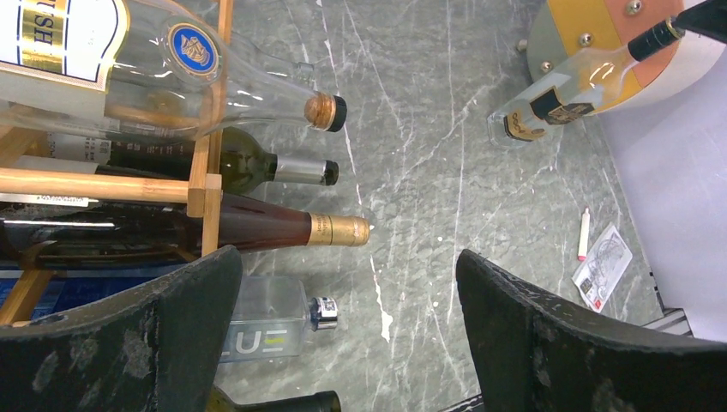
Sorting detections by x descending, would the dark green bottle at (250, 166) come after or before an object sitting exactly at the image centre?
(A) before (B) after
B
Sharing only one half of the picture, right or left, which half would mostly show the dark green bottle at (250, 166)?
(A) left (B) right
A
